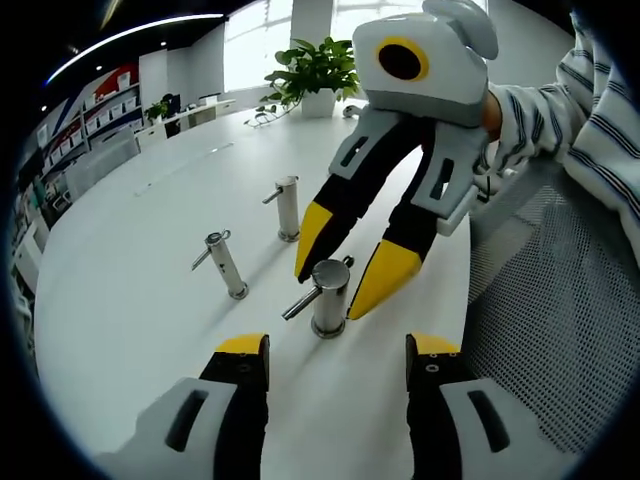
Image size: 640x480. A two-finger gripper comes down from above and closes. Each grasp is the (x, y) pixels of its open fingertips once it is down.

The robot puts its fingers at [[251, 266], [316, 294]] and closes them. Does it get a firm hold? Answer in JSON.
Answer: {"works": false, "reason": "misses"}

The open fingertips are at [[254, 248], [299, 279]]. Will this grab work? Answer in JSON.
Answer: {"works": false, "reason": "misses"}

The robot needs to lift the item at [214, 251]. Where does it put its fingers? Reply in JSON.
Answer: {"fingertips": [[189, 276], [255, 266]]}

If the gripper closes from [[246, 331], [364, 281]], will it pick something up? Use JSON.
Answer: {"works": false, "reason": "blocked"}

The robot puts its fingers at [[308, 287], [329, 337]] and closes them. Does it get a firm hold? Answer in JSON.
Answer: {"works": true}

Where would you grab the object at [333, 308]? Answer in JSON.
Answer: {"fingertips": [[307, 284], [332, 338]]}

